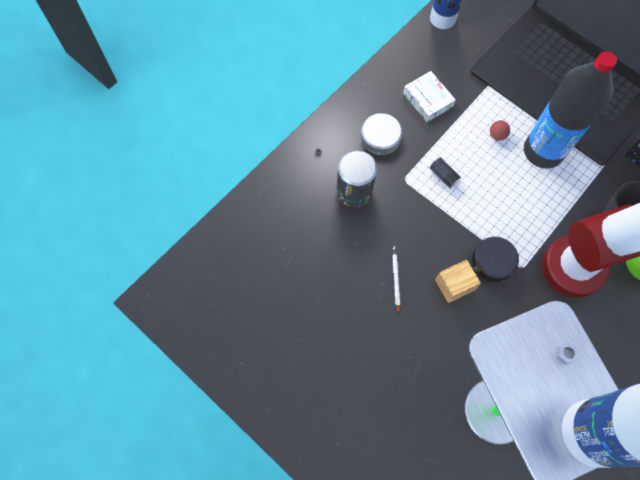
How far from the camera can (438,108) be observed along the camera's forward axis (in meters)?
1.344

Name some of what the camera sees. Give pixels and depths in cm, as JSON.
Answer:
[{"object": "bottle", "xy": [570, 112], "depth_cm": 113.8}, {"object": "nut", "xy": [572, 351], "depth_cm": 88.6}]

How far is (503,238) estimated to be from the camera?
123.5 centimetres

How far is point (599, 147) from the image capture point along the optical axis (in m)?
1.331

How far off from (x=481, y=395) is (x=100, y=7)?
83.00 inches

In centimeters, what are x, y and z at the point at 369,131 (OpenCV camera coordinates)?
(10.2, -22.5, 131.5)

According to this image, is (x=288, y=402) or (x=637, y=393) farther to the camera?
(x=288, y=402)

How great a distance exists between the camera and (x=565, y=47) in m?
1.419

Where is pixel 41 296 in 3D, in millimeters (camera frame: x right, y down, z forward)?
(-903, 183, 2059)

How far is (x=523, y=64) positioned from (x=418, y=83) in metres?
0.246

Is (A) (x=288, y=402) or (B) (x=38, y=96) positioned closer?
(A) (x=288, y=402)

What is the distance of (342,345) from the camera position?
119.3 centimetres

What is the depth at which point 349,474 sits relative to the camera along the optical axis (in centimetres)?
111.3

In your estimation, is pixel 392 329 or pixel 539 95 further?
pixel 539 95

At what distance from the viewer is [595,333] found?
120.5 cm

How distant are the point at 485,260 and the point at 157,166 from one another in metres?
1.377

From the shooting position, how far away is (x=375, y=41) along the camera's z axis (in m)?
2.421

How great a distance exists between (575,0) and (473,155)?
1.377 ft
